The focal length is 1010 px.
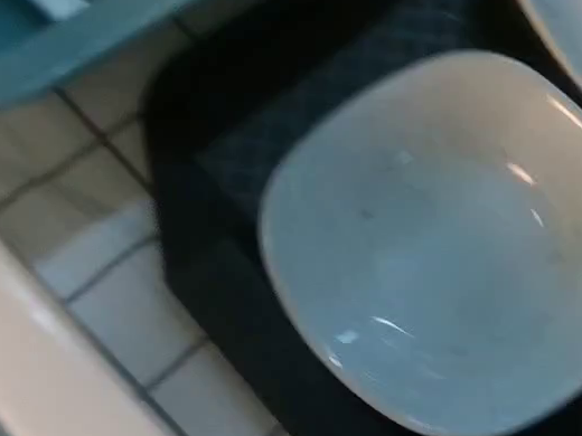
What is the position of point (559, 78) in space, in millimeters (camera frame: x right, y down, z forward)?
(99, -52, 366)

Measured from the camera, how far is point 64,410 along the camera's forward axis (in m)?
0.197

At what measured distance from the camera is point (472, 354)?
0.334 meters

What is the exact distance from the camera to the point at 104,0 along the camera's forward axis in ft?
0.909

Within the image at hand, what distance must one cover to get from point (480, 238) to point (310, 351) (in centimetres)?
7.6

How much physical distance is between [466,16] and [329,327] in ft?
0.440

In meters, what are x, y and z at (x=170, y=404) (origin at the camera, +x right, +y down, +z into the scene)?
(-0.038, 0.060, 0.334)

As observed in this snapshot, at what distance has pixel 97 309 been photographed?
340 mm

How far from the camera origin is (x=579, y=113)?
340 millimetres

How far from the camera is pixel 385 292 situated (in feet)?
1.116

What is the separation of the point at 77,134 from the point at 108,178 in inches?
0.72

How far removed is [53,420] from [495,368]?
17.2 centimetres

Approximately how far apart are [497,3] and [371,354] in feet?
0.480

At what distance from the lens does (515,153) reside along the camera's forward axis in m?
0.351

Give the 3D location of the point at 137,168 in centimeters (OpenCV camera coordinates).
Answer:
(-5.1, -1.7, 35.2)

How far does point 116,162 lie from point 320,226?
73mm

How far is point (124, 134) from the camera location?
1.162ft

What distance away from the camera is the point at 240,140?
1.169ft
